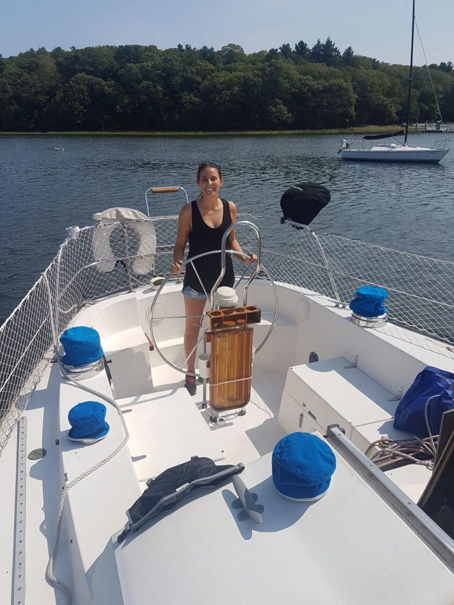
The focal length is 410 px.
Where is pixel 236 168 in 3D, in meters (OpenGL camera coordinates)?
(0.47, 6.55, -20.17)

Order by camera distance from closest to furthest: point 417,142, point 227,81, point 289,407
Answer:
point 289,407, point 417,142, point 227,81

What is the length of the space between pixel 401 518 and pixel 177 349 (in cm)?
244

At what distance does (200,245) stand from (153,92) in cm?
4705

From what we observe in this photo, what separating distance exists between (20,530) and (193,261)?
1489 millimetres

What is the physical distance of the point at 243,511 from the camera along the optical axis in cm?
107

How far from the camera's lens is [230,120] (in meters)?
43.1

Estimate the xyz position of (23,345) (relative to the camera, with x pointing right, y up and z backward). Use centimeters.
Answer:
(-248, -52, -505)

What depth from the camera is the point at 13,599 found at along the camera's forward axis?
1.19 metres

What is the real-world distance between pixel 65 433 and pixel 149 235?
1844 mm

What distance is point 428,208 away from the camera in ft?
44.5

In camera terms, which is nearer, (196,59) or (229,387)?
(229,387)

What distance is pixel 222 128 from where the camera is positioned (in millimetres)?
43062

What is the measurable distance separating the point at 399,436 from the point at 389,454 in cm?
31

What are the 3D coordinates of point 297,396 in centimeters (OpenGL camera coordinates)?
(41, -55, -243)

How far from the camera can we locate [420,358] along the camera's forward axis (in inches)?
86.5

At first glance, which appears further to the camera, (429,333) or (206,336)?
(429,333)

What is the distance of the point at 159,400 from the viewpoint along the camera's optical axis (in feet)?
7.08

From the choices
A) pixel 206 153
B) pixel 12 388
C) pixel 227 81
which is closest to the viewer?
pixel 12 388

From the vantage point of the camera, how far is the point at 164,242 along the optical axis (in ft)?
24.7

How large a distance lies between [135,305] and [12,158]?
24304 millimetres

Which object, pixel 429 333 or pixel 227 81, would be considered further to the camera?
pixel 227 81

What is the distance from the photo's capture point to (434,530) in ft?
3.18
